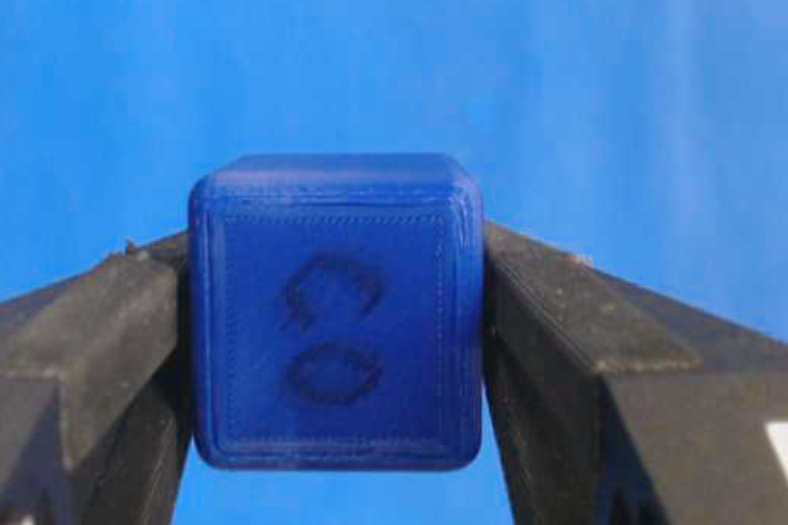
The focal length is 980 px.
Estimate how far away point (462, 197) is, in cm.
12.8
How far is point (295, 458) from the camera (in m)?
0.13
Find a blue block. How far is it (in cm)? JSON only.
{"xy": [339, 264], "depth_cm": 12.8}
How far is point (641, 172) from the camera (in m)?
0.40
